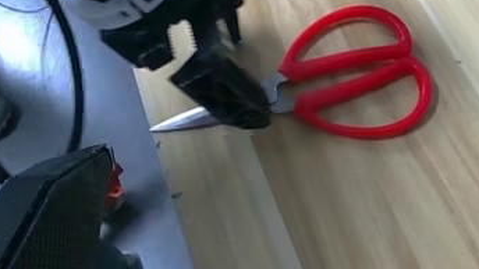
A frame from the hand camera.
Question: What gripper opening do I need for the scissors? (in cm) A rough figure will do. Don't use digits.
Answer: Nine centimetres.

